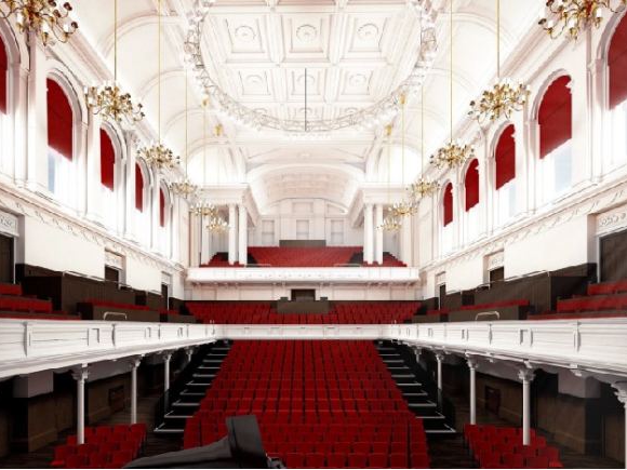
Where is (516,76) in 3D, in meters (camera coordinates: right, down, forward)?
(5.36, -4.20, 13.12)

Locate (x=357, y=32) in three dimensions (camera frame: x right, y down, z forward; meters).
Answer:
(1.30, -6.00, 14.69)

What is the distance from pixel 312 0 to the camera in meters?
13.0

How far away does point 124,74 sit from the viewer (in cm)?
1456

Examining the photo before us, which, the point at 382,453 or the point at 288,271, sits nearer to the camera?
the point at 382,453

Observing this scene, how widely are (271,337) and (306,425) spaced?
896 centimetres

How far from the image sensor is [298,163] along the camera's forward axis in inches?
1038

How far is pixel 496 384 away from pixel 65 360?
11.5 meters

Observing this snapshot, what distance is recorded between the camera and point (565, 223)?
36.0ft

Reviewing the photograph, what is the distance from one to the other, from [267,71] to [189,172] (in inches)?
356

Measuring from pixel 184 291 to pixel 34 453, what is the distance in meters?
14.3

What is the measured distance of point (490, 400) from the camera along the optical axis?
585 inches

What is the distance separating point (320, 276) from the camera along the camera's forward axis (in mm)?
23690

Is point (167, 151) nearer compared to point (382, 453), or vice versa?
point (382, 453)

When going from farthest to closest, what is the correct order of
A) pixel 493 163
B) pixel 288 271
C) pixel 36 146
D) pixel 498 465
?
pixel 288 271, pixel 493 163, pixel 36 146, pixel 498 465

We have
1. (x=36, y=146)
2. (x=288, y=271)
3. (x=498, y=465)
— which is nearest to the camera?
(x=498, y=465)

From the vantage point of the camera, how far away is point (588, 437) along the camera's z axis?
9.88 metres

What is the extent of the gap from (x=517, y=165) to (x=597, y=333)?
8275 millimetres

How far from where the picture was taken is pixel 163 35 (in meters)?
13.8

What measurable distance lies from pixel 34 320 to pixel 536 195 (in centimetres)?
1136

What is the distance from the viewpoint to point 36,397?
10265mm

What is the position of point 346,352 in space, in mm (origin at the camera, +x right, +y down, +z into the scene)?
(1114, 3983, 16725)

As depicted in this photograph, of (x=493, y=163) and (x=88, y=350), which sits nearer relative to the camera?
(x=88, y=350)
